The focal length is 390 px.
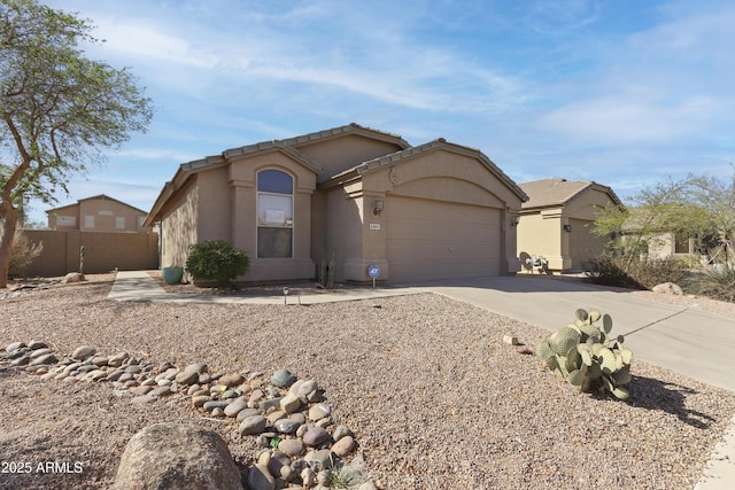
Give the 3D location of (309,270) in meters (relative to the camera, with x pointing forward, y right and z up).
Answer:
(11.18, -1.67, -0.73)

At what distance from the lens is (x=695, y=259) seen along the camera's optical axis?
1434 centimetres

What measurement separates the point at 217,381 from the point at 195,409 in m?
0.48

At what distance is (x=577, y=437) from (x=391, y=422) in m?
1.69

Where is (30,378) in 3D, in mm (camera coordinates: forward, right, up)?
(4539, -3951, -1562)

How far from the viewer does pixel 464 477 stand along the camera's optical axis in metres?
2.97

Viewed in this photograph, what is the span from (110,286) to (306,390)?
365 inches

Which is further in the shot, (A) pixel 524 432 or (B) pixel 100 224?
(B) pixel 100 224

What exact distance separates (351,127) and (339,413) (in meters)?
10.6

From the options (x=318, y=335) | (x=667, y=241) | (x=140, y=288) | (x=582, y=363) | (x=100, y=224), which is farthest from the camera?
(x=100, y=224)

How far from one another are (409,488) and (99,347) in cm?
478

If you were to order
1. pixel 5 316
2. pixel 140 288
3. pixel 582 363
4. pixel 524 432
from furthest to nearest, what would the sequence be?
pixel 140 288 > pixel 5 316 > pixel 582 363 > pixel 524 432

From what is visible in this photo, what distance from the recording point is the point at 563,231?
18109 millimetres

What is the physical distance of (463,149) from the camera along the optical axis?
41.0ft

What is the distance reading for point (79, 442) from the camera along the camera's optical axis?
3078mm

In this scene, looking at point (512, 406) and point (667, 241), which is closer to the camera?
point (512, 406)

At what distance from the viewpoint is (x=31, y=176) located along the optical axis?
41.9 feet

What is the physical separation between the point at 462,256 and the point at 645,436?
9.31 metres

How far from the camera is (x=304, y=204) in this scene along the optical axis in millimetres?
11148

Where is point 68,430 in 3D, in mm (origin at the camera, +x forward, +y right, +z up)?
(3248, -2509, -1561)

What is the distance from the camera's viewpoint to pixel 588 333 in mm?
4500

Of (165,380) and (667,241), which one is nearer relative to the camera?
(165,380)

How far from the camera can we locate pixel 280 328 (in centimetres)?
581
